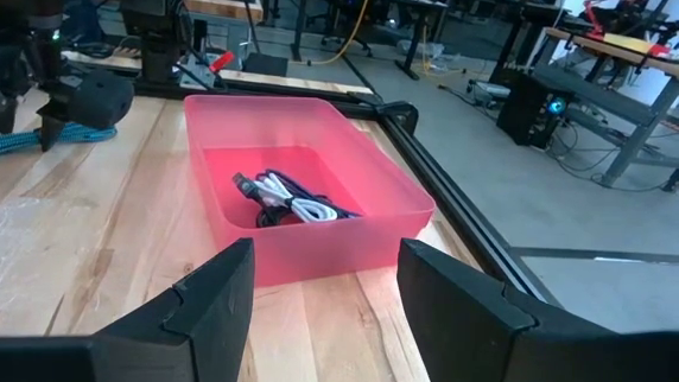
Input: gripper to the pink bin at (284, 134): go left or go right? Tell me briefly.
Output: Left, I think.
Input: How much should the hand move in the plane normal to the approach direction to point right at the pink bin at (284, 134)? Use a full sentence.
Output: It's 3.0 cm left and 5.2 cm down in the gripper's frame.
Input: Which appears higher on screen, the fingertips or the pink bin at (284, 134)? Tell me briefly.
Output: In the image, the pink bin at (284, 134) appears higher than the fingertips.
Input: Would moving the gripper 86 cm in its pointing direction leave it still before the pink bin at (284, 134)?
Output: no
